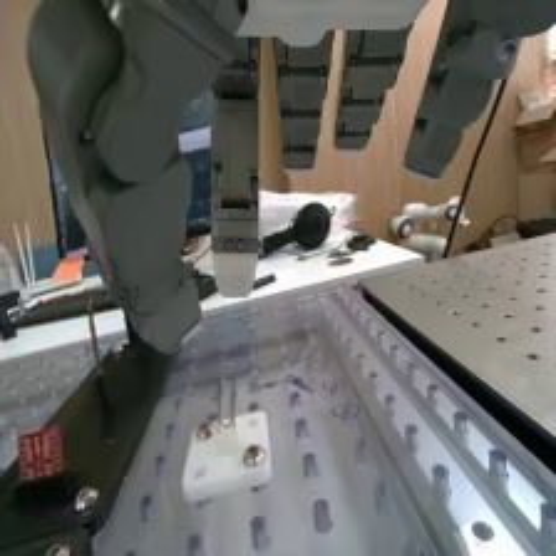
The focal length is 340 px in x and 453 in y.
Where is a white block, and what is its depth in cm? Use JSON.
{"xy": [214, 470], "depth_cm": 15.1}
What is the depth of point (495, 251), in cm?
39.0
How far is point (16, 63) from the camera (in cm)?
240.7
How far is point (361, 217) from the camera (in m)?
2.581
